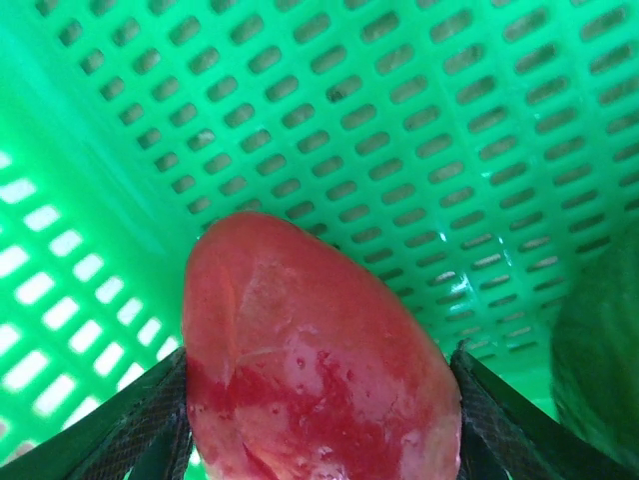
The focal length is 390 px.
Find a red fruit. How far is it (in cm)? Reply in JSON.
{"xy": [316, 380], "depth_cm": 7.4}
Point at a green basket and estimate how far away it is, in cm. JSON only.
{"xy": [451, 140], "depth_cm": 9.6}
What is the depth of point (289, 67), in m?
0.092
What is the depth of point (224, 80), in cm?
9.5
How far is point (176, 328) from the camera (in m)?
0.137
